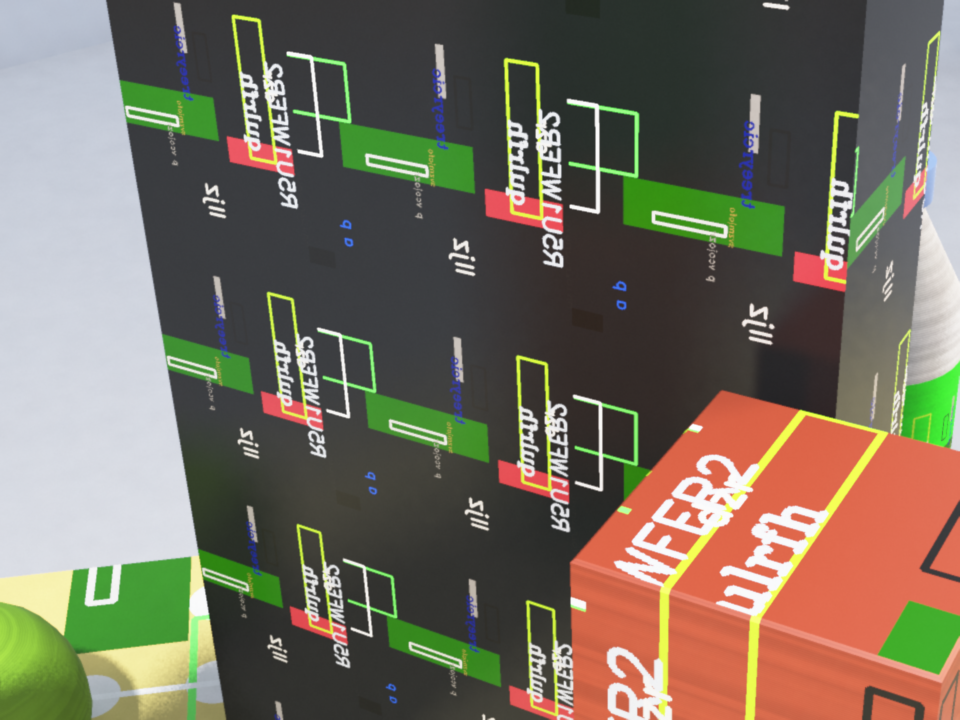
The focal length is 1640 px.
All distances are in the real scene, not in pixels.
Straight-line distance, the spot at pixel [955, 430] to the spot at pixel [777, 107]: 1923 mm.
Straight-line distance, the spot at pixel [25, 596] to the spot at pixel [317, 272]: 272 mm.
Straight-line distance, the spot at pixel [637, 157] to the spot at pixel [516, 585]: 136 mm.
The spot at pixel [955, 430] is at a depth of 2165 mm.
